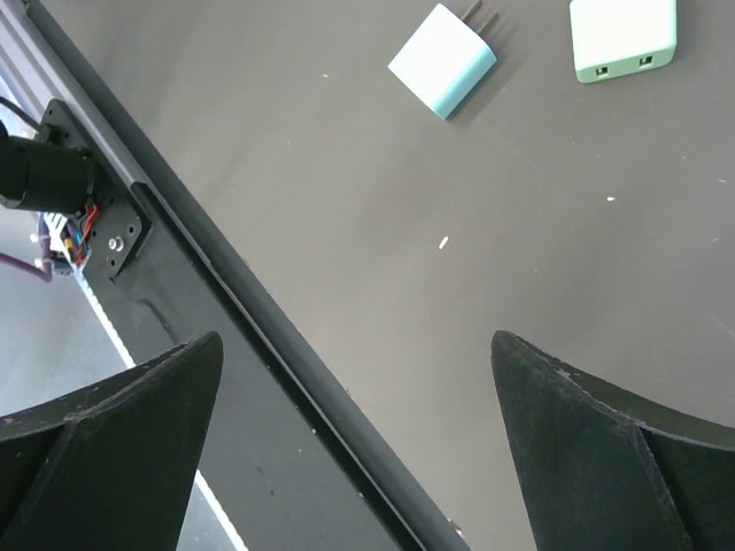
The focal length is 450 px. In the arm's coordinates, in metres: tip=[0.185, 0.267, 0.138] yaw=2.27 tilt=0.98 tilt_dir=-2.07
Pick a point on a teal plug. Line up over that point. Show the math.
Teal plug: at (621, 37)
Going straight down, the gripper lands at: (464, 317)
Offset right in the image: about 0.081 m
Offset up in the image: about 0.129 m
Image right, in the arm's axes = (cos(yaw), sin(yaw)) = (cos(2.27), sin(2.27)) = (-0.644, 0.765)
Image up, in the arm's axes = (-sin(yaw), cos(yaw)) = (-0.765, -0.644)
Move = offset right * image right + offset up * image up = 0.081 * (-0.644, 0.765) + 0.129 * (-0.765, -0.644) = (-0.151, -0.021) m
Target = tip + move = (0.185, 0.267) + (-0.151, -0.021) = (0.034, 0.246) m
Length of the move = sqrt((-0.151)^2 + (-0.021)^2) = 0.152 m
Lined up already (within 0.02 m)? 0.152 >= 0.02, so no
